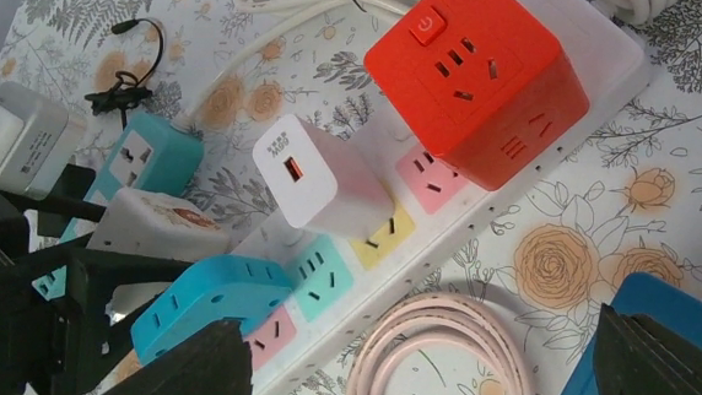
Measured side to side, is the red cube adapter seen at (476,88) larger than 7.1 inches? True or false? False
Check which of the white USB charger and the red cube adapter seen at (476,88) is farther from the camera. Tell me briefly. Looks like the white USB charger.
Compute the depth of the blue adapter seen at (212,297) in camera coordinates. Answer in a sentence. The camera is 9.0 inches from the blue adapter seen at (212,297).
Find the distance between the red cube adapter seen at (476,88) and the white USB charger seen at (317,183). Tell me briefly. Around 3.1 inches.
